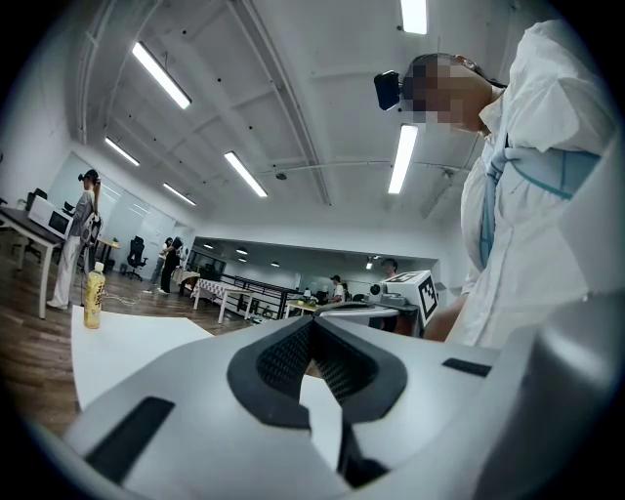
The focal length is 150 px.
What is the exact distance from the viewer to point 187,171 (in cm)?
333.1

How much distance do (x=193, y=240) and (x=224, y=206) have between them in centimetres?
175.9

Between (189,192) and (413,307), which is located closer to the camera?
(413,307)

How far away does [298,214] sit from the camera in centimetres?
384.3

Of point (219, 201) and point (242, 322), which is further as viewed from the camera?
point (219, 201)

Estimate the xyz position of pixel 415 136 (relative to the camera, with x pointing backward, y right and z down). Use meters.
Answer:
(-1.137, 1.079, -1.190)

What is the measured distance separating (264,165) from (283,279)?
3.43 metres

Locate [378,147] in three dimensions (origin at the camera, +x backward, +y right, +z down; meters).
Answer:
(-1.937, 1.026, -1.589)

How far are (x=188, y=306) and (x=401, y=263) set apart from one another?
21.612 feet

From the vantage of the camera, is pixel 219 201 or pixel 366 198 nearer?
pixel 366 198

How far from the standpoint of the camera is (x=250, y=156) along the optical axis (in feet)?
9.01

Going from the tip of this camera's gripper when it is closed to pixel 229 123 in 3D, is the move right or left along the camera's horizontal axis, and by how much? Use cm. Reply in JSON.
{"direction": "left", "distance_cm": 150.1}

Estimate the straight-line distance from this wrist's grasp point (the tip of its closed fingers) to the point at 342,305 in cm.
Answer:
10.4

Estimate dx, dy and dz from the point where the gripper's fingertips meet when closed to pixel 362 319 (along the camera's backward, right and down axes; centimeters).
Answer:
(-3.5, 4.5, 2.3)

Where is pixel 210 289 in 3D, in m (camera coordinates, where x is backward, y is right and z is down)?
(-2.622, -2.103, 0.834)

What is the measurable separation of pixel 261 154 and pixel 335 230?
7.700 feet

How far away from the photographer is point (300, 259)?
4925mm

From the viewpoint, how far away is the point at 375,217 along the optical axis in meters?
3.22

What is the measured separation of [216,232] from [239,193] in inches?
65.63

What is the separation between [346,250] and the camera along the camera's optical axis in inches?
126.76

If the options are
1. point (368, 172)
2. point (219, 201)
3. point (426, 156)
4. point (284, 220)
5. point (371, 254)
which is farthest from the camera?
point (219, 201)

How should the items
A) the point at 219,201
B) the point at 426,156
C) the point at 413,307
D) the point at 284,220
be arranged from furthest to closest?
the point at 219,201, the point at 284,220, the point at 426,156, the point at 413,307

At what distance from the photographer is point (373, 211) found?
326.7 centimetres

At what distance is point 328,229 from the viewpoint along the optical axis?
348.0cm

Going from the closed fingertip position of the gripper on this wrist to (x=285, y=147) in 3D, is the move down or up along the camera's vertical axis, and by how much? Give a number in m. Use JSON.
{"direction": "up", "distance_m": 1.969}

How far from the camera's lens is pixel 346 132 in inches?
71.91

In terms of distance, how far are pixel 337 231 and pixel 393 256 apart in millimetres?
1360
